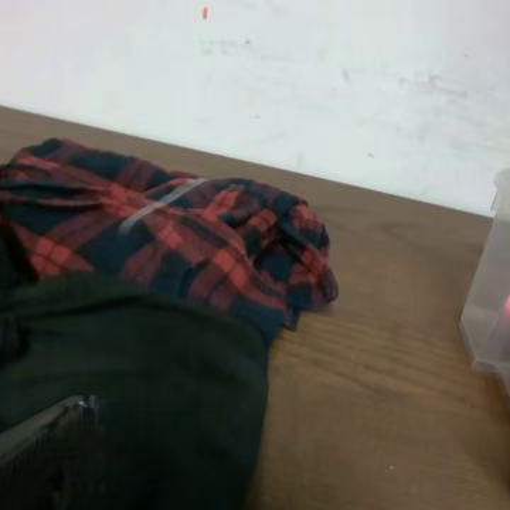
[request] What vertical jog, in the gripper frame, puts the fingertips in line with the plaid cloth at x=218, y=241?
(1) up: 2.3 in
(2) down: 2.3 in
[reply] (2) down: 2.3 in
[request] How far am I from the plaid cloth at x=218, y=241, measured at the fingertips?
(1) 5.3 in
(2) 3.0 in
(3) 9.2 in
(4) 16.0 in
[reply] (3) 9.2 in
